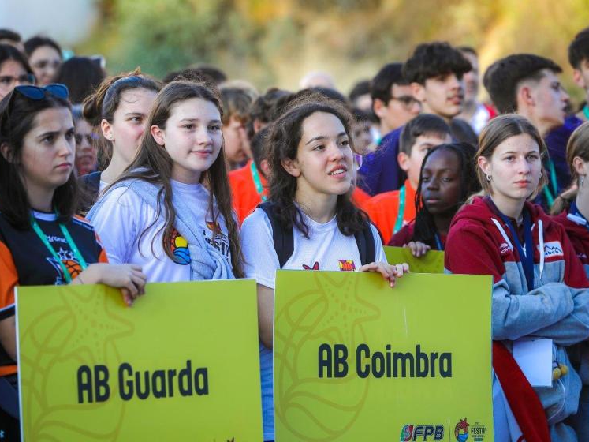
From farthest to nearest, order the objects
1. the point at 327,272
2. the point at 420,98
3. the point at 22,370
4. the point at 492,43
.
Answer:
the point at 492,43 → the point at 420,98 → the point at 327,272 → the point at 22,370

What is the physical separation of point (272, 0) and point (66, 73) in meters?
44.2

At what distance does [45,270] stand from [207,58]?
50.3 meters

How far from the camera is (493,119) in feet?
35.9

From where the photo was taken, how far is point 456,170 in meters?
11.8

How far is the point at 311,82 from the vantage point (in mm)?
21031

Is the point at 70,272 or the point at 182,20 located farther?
the point at 182,20

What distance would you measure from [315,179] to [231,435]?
2128 mm

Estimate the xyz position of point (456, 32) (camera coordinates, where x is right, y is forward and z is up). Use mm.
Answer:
(4478, 52216, 5184)

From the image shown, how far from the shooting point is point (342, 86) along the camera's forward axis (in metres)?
53.4

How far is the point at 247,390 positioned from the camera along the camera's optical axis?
25.0ft

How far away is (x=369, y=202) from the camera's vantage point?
42.9 ft

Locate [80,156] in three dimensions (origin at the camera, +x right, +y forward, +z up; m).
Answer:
(-1.45, 12.82, 0.43)

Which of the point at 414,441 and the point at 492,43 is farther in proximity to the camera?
the point at 492,43

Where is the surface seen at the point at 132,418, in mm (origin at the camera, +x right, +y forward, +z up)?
(-617, 7192, -750)

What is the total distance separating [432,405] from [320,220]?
4.30 ft

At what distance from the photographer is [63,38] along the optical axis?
53410mm

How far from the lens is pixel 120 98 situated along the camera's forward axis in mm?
10727

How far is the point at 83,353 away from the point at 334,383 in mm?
1455

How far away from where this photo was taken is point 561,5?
46558 mm

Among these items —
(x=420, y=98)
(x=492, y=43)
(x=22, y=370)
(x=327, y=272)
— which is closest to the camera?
(x=22, y=370)

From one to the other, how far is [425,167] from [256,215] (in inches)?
117

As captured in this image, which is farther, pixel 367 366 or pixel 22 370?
pixel 367 366
